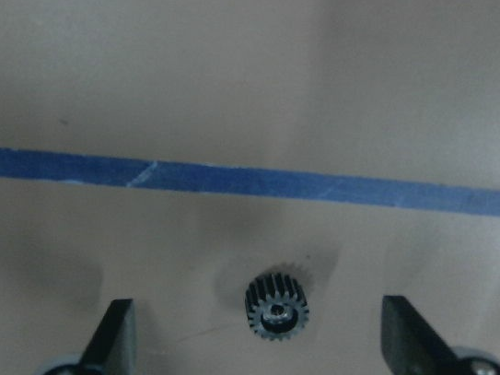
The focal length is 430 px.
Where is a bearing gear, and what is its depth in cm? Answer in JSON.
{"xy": [276, 305], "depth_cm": 15.1}
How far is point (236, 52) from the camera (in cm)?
12.5
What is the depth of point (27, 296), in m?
0.15
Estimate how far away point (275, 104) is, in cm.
13.1
